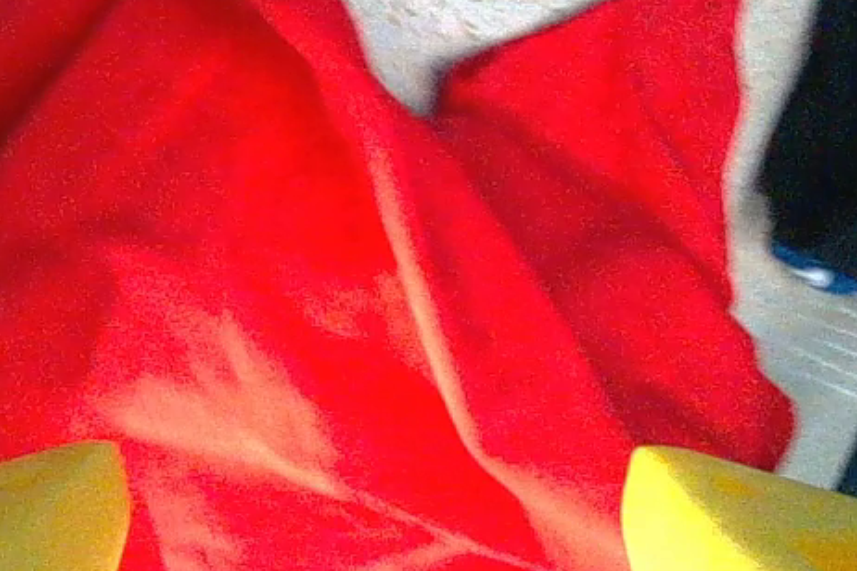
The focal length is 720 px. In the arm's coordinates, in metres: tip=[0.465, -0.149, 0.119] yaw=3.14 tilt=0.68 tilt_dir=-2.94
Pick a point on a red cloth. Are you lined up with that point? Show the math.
Red cloth: at (101, 180)
Where the gripper would land if lowered vertically: (127, 262)
Error right in the picture ≈ -0.001 m
Error up in the picture ≈ 0.017 m
Picture right, in the arm's axes = (cos(yaw), sin(yaw)) = (cos(3.14), sin(3.14)) = (-1.000, 0.002)
Picture up, in the arm's axes = (-sin(yaw), cos(yaw)) = (-0.002, -1.000)
Move = error right × picture right + error up × picture up = -0.001 × (-1.000, 0.002) + 0.017 × (-0.002, -1.000) = (0.001, -0.017) m
Target = tip + move = (0.465, -0.149) + (0.001, -0.017) = (0.466, -0.166) m
Length of the move = √(0.001² + (-0.017)²) = 0.017 m
Lined up (within 0.02 m)? 0.017 < 0.02, so yes
